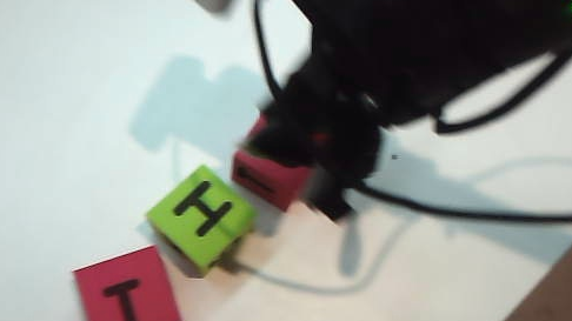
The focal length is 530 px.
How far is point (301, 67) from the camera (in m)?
0.26
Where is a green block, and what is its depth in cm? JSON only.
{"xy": [203, 215], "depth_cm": 35.0}
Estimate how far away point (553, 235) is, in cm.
45.2
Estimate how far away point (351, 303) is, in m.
0.40
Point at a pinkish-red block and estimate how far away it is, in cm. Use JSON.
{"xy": [126, 294], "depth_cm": 32.6}
